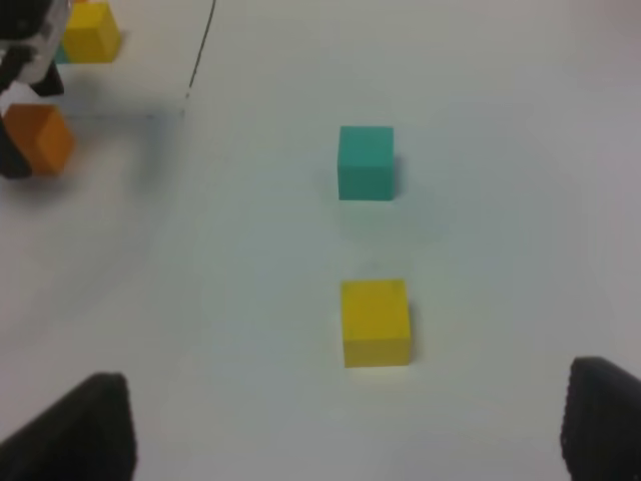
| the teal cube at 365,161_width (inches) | 1.6 |
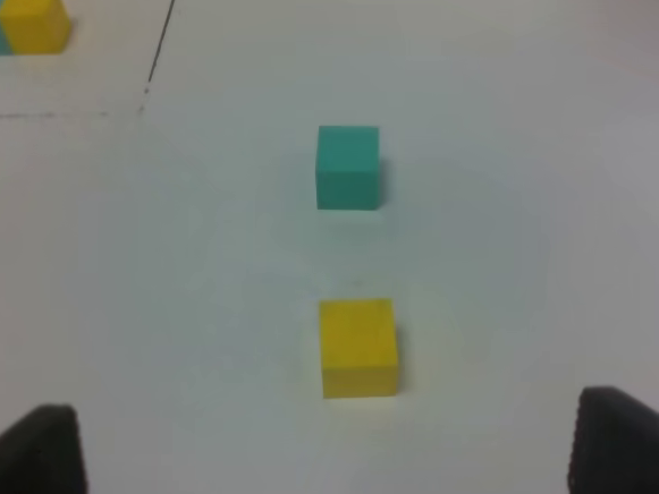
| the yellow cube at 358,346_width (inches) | 1.5 |
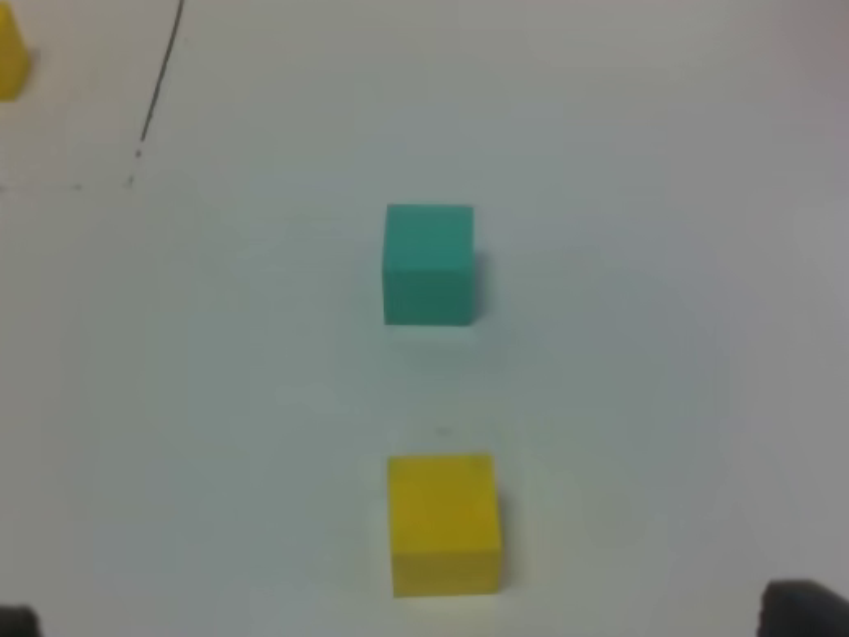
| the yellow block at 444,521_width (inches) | 1.6 |
